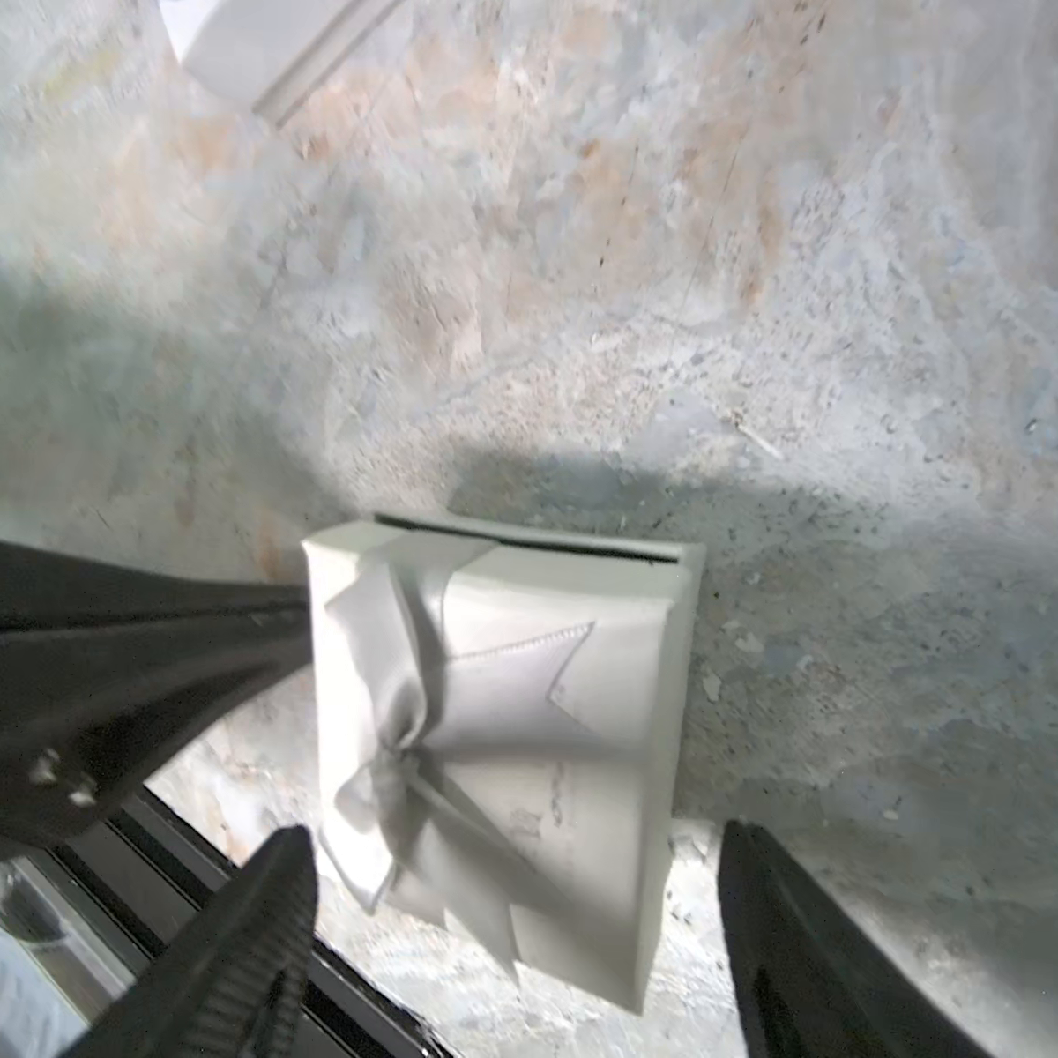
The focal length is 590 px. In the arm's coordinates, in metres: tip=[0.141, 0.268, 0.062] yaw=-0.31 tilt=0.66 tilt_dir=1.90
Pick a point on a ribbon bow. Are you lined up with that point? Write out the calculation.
Ribbon bow: pixel (467, 707)
Where the gripper would land if it went straight down: (604, 755)
Gap right in the picture ~ -0.011 m
Gap up in the picture ~ 0.019 m
Picture right, in the arm's axes = (cos(yaw), sin(yaw)) = (cos(-0.31), sin(-0.31)) = (0.952, -0.305)
Picture up, in the arm's axes = (-sin(yaw), cos(yaw)) = (0.305, 0.952)
Move = gap right * picture right + gap up * picture up = -0.011 * (0.952, -0.305) + 0.019 * (0.305, 0.952) = (-0.005, 0.021) m
New position = tip + move = (0.141, 0.268) + (-0.005, 0.021) = (0.136, 0.289) m
Length of the move = sqrt((-0.005)**2 + 0.021**2) = 0.022 m
Lined up (within 0.02 m)? 0.022 >= 0.02, so no
